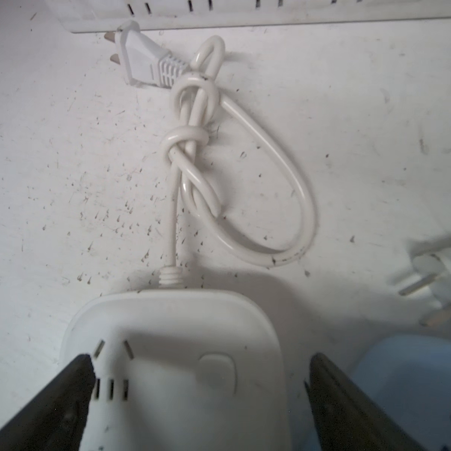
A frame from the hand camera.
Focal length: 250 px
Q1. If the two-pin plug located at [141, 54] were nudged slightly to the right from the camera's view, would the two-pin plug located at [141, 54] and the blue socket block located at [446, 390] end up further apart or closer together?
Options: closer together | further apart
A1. closer together

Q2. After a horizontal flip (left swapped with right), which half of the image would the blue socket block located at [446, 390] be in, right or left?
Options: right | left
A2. left

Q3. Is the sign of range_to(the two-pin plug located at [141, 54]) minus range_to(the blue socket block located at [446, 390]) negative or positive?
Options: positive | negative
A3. positive

